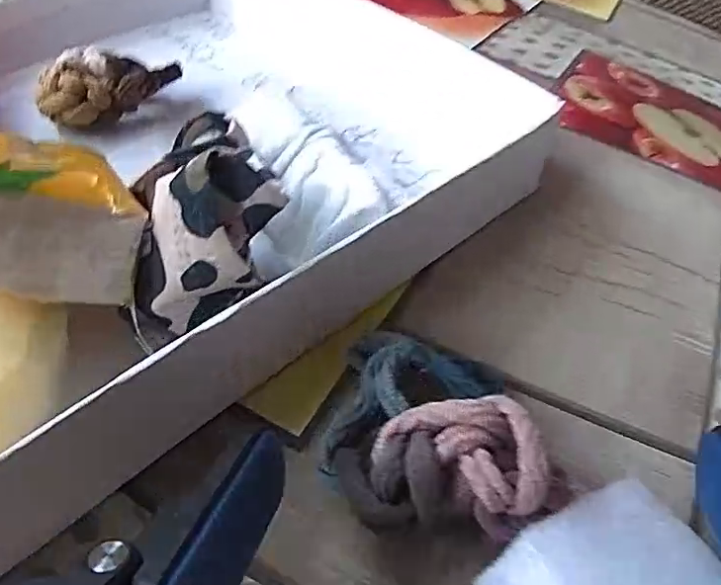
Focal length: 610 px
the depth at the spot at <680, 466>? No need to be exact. 15 cm
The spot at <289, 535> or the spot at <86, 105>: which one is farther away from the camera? The spot at <86, 105>
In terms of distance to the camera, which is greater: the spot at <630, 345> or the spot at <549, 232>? The spot at <549, 232>
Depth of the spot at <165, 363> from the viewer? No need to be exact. 12 cm
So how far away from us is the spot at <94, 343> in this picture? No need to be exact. 16 cm
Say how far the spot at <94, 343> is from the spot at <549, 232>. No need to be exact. 16 cm
